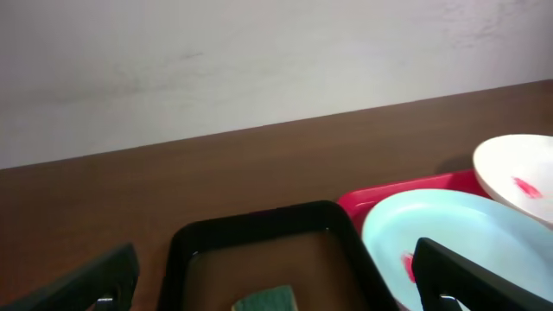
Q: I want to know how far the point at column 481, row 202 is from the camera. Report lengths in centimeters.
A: 32.3 cm
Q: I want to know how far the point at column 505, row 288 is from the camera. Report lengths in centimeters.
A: 6.2 cm
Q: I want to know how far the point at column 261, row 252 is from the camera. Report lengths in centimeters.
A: 31.2 cm
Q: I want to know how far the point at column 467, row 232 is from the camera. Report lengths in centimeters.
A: 30.8 cm
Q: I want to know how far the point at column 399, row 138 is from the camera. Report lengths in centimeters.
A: 52.7 cm
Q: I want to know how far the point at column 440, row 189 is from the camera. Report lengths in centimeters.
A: 34.6 cm
